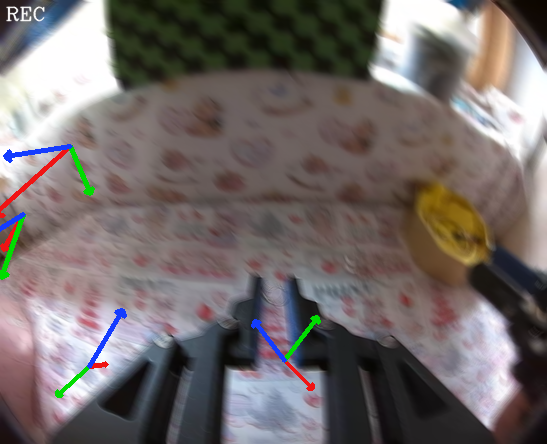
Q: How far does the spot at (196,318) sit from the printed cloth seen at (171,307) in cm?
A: 2.3
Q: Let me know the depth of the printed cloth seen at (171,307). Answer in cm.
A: 14.4
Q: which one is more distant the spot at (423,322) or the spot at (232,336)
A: spot at (423,322)
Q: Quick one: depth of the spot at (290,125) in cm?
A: 15.3
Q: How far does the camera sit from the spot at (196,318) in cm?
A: 14.2
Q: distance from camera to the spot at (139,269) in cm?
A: 16.1
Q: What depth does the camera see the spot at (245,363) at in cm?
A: 6.5
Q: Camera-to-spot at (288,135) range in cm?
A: 16.2
